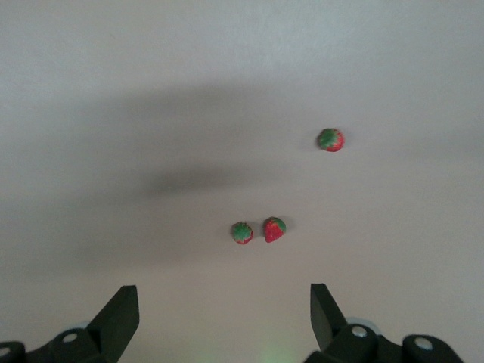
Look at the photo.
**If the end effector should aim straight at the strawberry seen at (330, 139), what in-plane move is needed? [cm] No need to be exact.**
right: 13 centimetres / up: 9 centimetres

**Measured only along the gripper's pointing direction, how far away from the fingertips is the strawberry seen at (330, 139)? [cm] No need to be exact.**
25 centimetres

